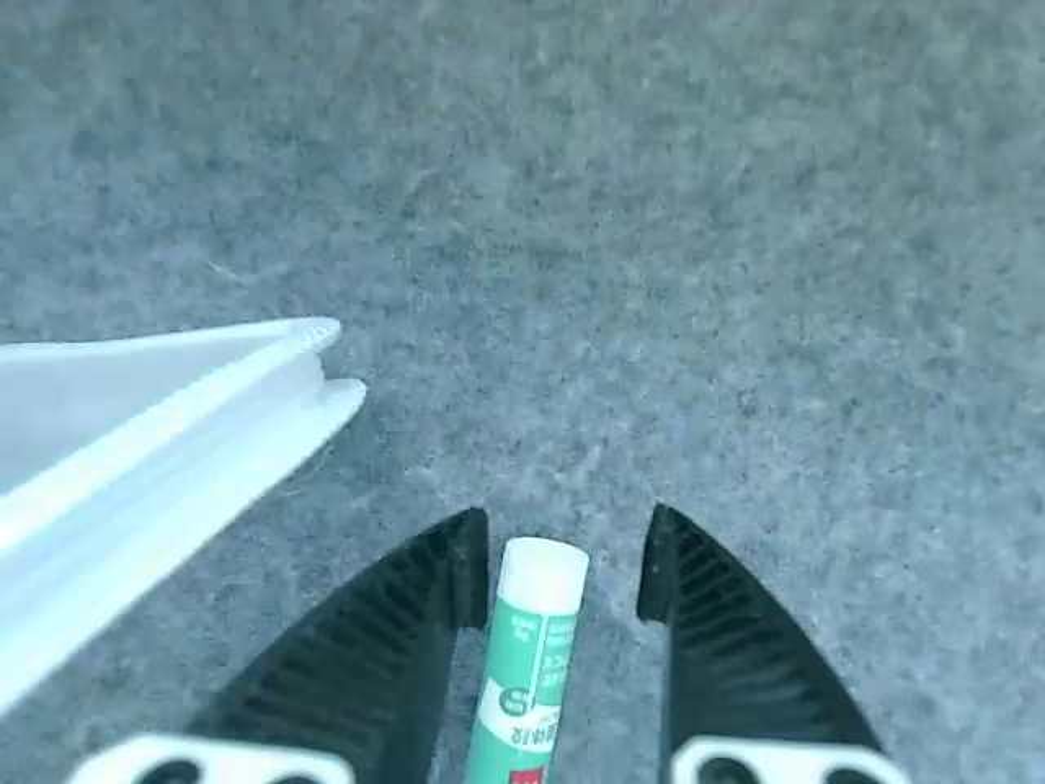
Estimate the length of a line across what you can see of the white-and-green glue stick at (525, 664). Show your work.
Actual size: about 1.9 cm
Opposite edges: (485, 657), (566, 672)
Apparent size = sqrt((566 - 485)^2 + (672 - 657)^2) = 82 px
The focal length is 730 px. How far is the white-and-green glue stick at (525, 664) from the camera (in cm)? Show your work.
Depth = focal length * actual size / apparent size = 730 * 1.9 / 82 = 16.9 cm
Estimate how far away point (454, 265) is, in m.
0.184
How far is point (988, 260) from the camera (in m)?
0.169
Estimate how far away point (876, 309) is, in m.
0.172
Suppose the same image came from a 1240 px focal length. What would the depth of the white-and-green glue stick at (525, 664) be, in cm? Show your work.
Depth = focal length * actual size / apparent size = 1240 * 1.9 / 82 = 28.7 cm
